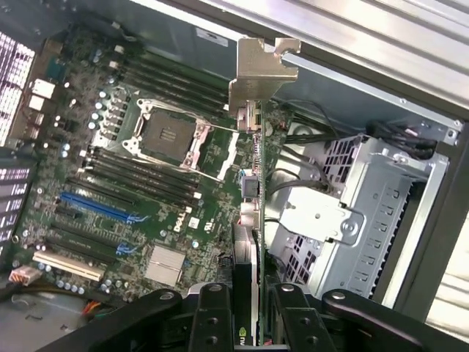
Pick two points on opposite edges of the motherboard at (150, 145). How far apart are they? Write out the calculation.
True span ≈ 30.8 cm
Endpoints: (103, 293), (177, 64)
Span in the image = √((177 − 103)² + (293 − 64)²) = 241 px
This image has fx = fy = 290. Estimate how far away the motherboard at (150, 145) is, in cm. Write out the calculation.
Depth = focal length × true span / span in the image = 290 × 30.8 / 241 = 37.1 cm
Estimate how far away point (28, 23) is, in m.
0.276
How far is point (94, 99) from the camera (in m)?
0.363
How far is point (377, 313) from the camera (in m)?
0.089
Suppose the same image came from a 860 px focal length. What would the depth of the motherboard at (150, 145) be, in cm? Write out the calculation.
Depth = focal length × true span / span in the image = 860 × 30.8 / 241 = 109.9 cm
